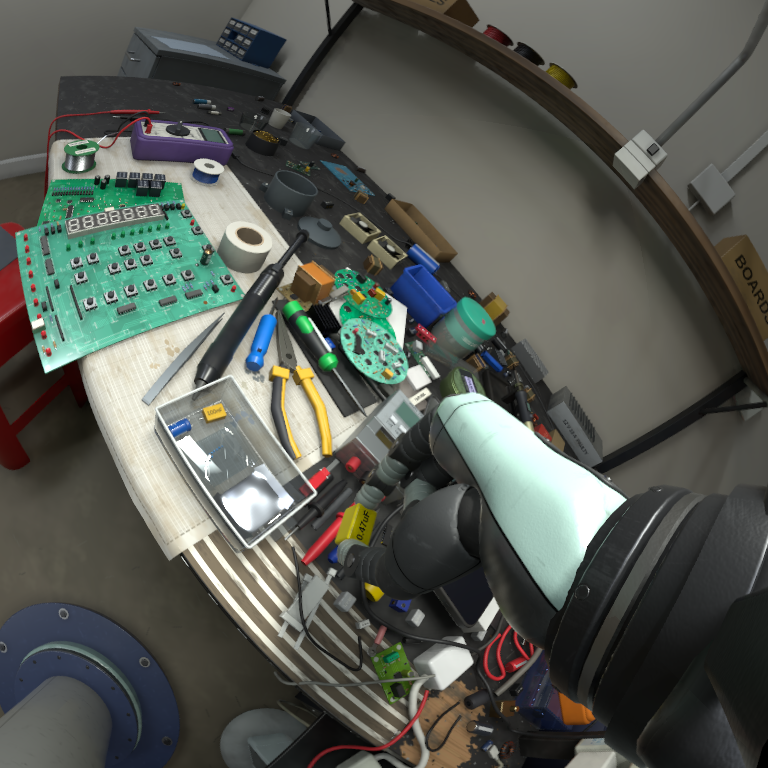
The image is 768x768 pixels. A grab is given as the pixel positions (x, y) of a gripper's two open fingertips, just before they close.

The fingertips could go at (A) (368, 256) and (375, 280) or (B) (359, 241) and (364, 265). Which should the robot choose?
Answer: A

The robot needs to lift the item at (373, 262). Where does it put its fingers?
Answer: [[362, 252], [370, 279]]

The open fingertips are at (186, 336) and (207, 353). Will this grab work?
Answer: Yes

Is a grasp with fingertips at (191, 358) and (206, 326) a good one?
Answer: No

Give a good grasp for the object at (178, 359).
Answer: [[177, 343], [201, 361]]

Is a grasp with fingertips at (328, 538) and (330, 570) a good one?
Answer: No

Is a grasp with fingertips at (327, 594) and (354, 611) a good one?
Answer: Yes

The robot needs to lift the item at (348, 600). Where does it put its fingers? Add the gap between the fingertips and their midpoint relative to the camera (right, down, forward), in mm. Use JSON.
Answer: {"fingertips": [[327, 588], [355, 615]], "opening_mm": 34, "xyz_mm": [-34, 176, 237]}

